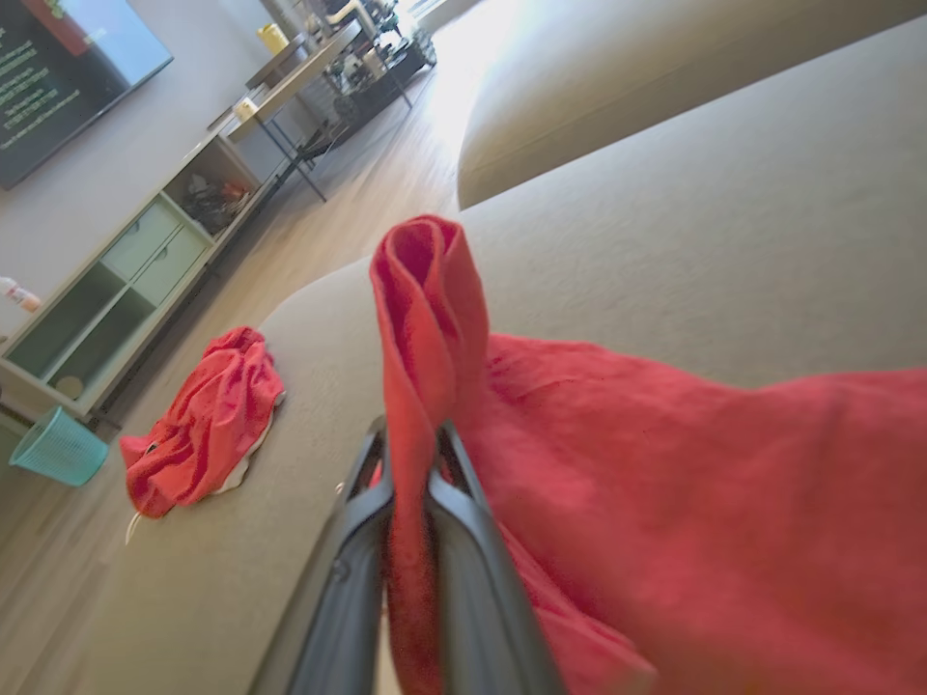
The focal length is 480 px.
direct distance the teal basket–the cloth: 2002 mm
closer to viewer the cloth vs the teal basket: the cloth
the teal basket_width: 266 mm
